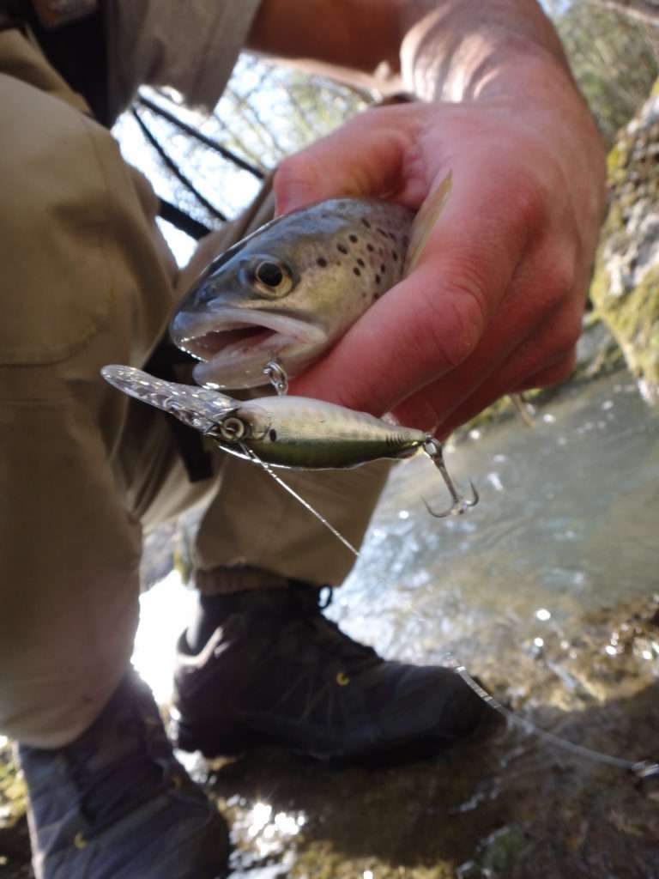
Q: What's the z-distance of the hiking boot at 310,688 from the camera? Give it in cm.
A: 76.8 centimeters
